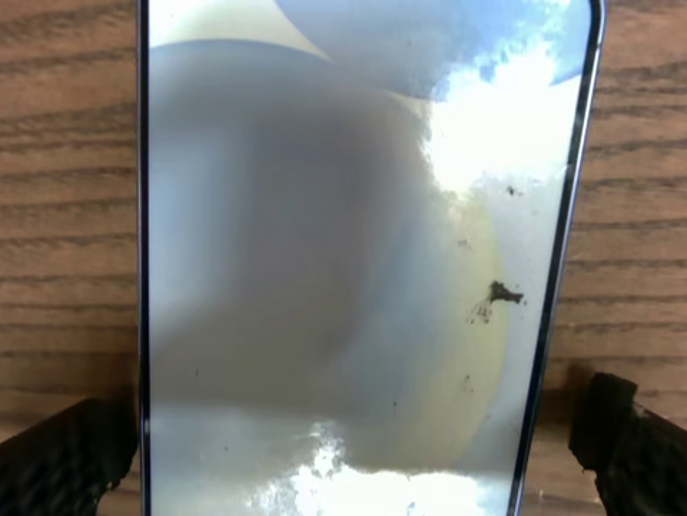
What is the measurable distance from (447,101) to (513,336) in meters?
0.043

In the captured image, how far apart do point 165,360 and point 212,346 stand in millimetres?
10

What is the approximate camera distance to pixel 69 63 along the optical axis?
0.277ft

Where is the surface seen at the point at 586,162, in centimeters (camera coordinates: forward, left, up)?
(8.7, -4.5, 1.8)

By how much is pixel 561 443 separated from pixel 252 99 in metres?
0.093

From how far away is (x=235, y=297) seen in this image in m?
0.082

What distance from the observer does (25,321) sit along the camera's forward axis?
94 mm

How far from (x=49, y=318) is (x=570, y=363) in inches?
4.22

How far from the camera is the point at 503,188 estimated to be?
7.8 centimetres

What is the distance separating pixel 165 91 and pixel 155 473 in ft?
0.243

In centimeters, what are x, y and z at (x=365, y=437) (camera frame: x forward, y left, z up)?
(9.0, -0.4, -3.5)

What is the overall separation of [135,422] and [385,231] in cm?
6.7

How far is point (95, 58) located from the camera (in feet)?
0.276

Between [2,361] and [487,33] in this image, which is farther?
[2,361]

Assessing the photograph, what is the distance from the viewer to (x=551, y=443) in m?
0.099

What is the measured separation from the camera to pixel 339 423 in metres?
0.088

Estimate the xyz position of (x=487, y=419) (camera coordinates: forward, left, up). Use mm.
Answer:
(90, -28, -31)

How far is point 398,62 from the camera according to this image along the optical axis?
0.244 ft

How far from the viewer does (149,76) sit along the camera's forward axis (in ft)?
0.253

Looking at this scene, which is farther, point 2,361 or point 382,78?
point 2,361
